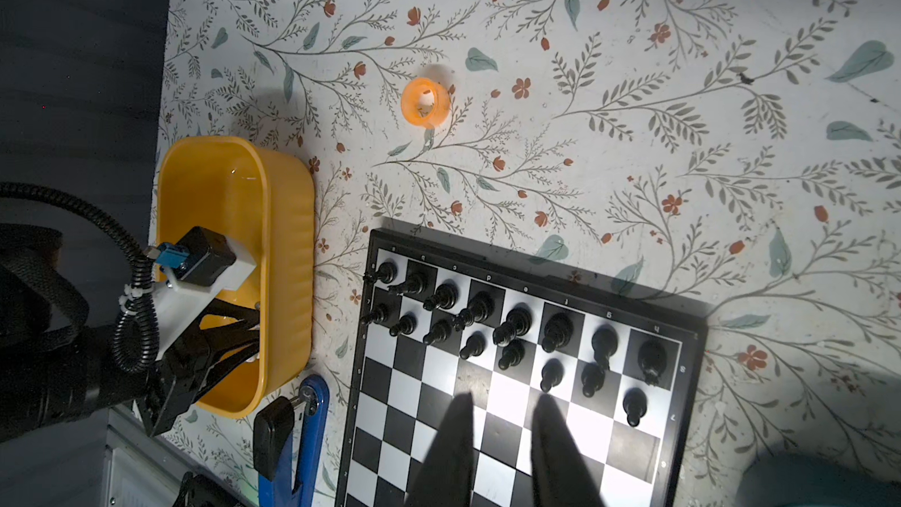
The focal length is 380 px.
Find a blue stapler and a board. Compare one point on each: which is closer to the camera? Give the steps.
Blue stapler: pixel (282, 494), depth ≈ 37.4 cm
Board: pixel (407, 375), depth ≈ 33.7 cm
Compare the depths: 33.7 < 37.4
Closer: board
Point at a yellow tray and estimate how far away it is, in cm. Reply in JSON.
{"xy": [237, 188], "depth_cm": 44.2}
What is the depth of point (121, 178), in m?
0.526
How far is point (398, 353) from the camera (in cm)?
34.0
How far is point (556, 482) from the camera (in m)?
0.065
